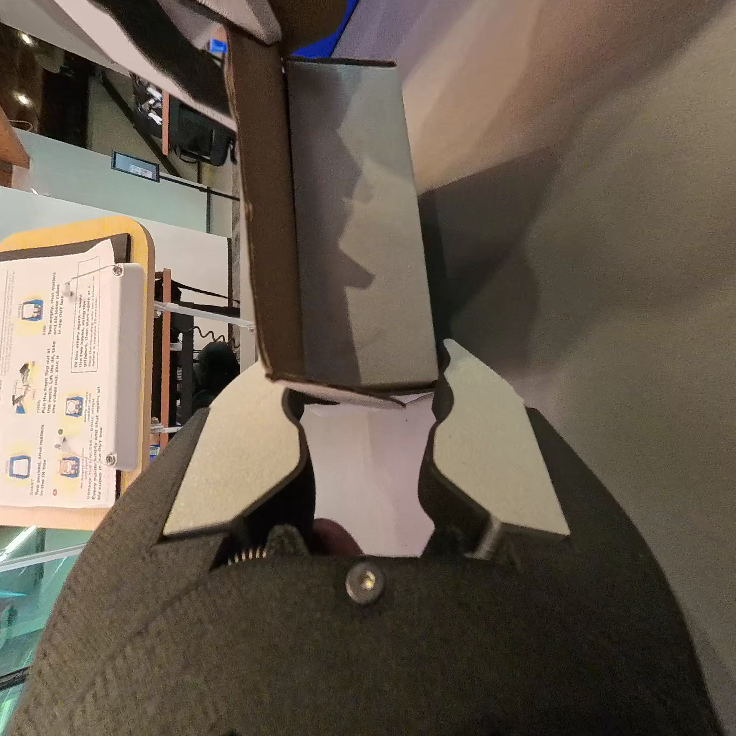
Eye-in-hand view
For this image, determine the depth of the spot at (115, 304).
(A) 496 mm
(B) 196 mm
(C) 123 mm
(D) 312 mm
(D)
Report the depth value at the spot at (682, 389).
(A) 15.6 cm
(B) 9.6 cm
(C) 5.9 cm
(B)
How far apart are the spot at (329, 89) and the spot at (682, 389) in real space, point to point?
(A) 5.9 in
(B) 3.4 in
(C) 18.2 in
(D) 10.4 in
(A)
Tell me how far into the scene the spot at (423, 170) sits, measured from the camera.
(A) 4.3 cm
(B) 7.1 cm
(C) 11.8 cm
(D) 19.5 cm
(D)
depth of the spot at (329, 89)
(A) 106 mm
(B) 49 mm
(A)
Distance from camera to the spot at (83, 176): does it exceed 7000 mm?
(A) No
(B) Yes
(A)
